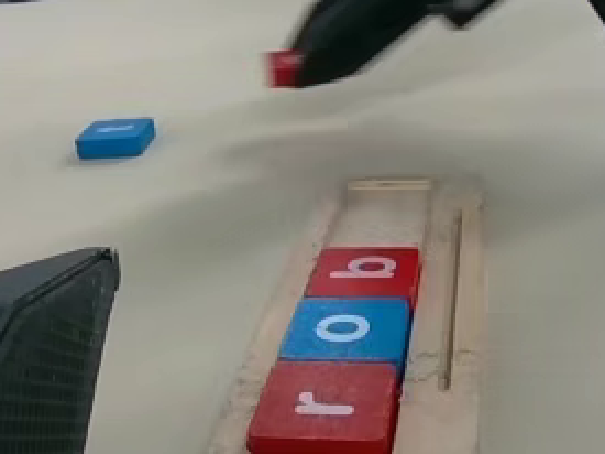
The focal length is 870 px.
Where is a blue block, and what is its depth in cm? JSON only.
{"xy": [331, 329], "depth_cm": 22.0}
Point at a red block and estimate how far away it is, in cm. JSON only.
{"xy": [320, 411], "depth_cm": 19.1}
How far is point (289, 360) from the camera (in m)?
0.21
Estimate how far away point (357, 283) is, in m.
0.24
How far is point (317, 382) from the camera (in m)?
0.20
